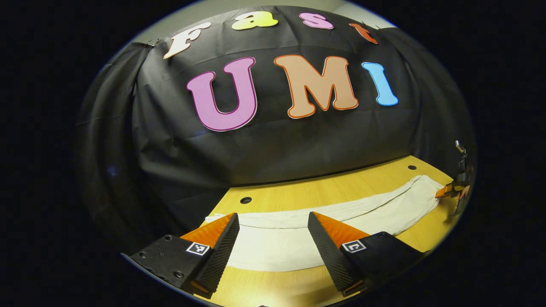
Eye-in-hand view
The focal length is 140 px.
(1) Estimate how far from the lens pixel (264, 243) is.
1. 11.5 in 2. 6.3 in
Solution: 1
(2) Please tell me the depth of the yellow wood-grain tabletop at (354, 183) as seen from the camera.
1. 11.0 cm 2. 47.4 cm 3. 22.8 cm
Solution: 2
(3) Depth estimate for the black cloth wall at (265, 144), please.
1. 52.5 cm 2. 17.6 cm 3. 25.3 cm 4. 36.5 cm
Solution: 1
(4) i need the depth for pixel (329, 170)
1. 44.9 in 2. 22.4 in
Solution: 2
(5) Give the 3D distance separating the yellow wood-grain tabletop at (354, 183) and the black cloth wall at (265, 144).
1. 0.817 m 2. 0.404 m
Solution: 2
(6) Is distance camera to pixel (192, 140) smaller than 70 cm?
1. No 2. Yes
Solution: 2
